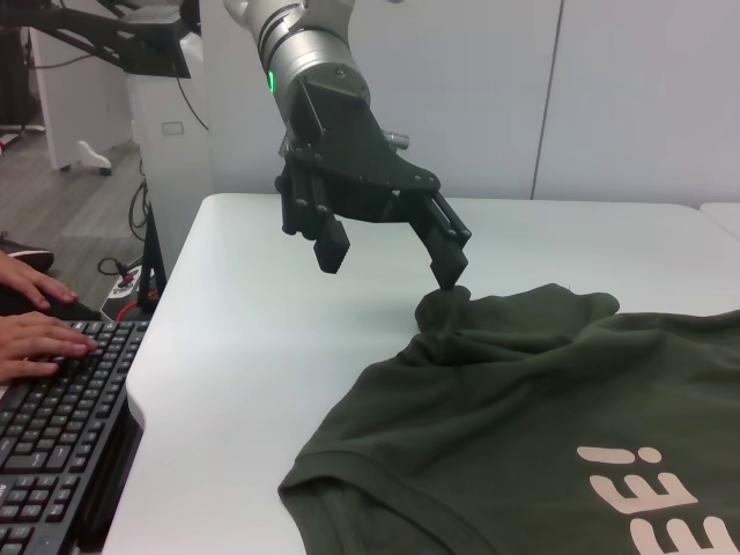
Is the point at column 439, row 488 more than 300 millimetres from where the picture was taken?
Yep.
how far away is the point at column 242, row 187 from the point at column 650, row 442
About 578 millimetres.
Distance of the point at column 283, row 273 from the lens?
About 646 millimetres.
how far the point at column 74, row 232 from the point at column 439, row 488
About 2486 millimetres.
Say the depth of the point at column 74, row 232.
About 2586 millimetres.
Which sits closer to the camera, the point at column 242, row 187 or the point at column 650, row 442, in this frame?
The point at column 650, row 442.
